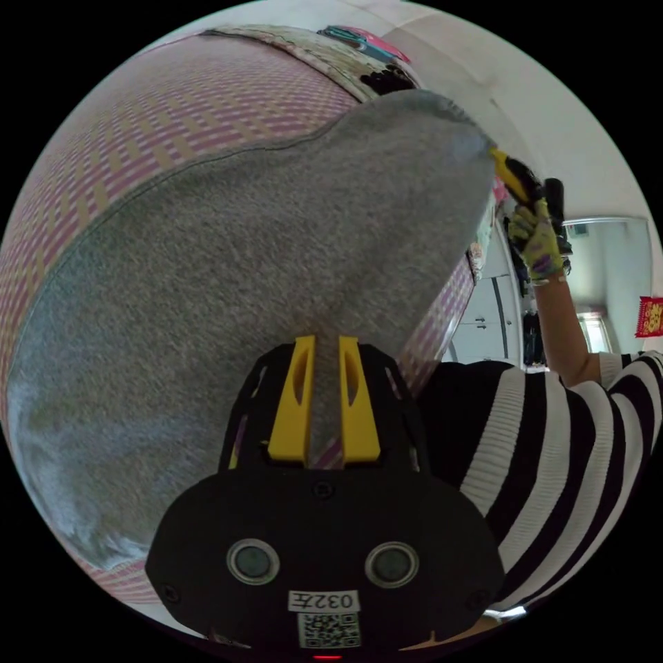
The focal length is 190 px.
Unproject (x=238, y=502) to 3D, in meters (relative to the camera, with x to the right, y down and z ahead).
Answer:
(-0.027, 0.047, 0.039)

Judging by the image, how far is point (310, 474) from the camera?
1.93 inches

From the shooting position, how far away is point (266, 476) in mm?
48

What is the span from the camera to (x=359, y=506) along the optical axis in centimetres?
4.1

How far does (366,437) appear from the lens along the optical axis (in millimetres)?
67

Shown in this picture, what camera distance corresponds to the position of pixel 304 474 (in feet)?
0.161

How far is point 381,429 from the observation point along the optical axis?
7.0 centimetres

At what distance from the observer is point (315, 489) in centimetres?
4.5

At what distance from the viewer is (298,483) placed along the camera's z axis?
0.046m

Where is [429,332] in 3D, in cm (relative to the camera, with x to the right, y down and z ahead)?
(17.9, -1.1, 33.3)

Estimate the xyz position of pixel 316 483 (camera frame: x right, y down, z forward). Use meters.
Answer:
(-0.005, 0.042, 0.047)

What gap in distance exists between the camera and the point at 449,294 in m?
0.390
